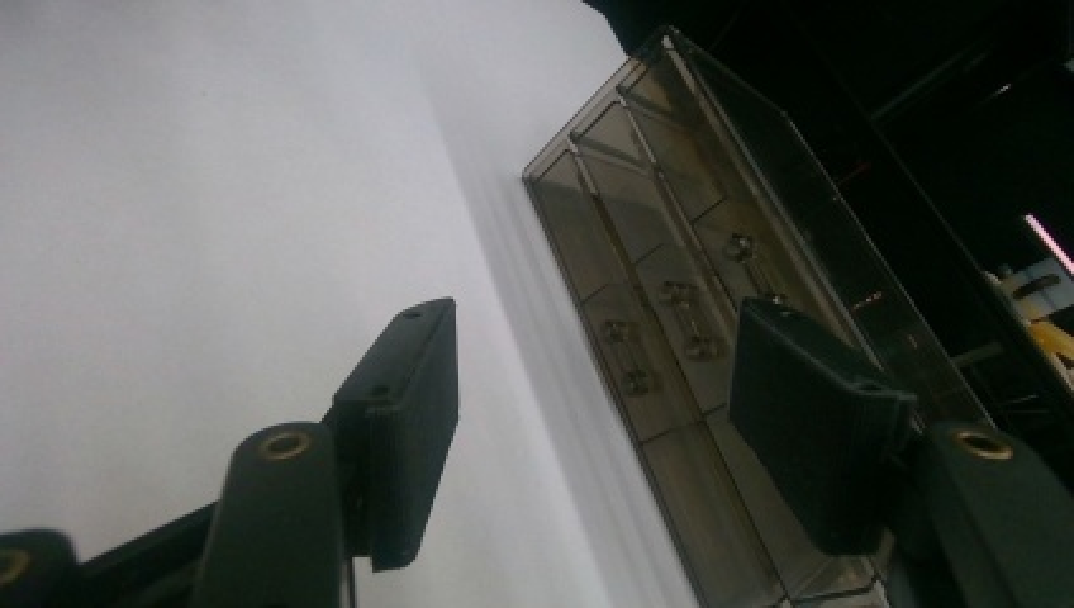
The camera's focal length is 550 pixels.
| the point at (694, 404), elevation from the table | 37 mm |
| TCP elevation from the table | 86 mm |
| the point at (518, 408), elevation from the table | 0 mm |
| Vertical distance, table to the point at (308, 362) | 0 mm |
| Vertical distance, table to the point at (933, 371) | 96 mm |
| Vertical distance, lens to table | 151 mm |
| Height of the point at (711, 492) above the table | 27 mm |
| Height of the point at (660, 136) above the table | 77 mm |
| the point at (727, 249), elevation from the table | 79 mm |
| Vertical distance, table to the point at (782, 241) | 98 mm |
